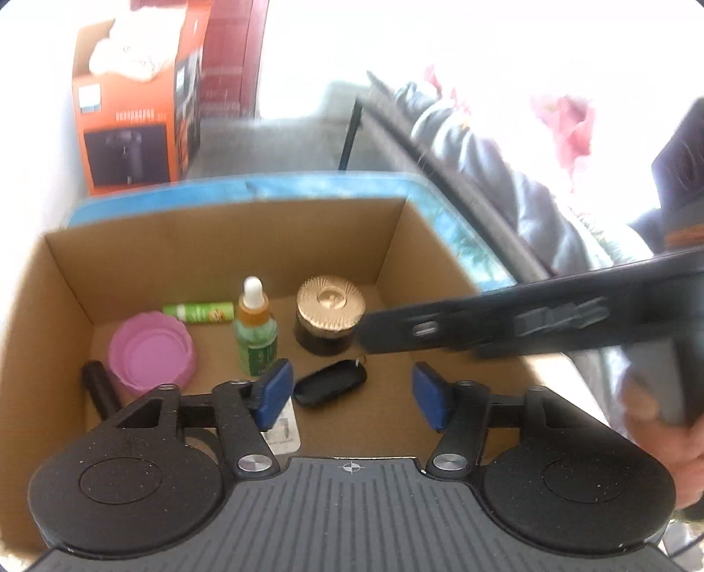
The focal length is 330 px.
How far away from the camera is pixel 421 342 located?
108mm

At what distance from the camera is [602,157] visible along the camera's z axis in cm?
49.8

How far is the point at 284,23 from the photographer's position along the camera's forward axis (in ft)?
4.151

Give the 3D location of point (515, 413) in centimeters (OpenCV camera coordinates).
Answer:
(4.9, 3.7, 8.6)

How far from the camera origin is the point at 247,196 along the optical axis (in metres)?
0.400

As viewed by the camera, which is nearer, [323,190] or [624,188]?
[323,190]

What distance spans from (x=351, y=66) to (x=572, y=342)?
197.3cm

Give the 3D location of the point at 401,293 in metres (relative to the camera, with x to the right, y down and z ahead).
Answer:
(0.043, 0.002, 0.290)

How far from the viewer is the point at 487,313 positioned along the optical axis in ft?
0.247

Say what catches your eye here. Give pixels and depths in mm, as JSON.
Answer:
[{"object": "cardboard box", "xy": [132, 246], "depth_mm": 199}, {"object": "black key fob", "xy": [330, 382], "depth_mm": 245}, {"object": "pink lid", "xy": [152, 352], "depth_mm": 218}, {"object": "gold-lidded jar", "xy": [329, 314], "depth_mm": 248}, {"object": "dropper bottle", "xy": [255, 334], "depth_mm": 207}]

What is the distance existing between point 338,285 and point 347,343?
0.049 meters

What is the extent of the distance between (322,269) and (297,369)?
9.1cm

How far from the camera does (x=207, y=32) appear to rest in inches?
46.31

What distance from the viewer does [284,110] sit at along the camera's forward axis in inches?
66.18

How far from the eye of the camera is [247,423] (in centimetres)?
7.7

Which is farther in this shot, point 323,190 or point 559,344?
point 323,190

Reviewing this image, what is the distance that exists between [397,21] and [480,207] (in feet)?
5.171
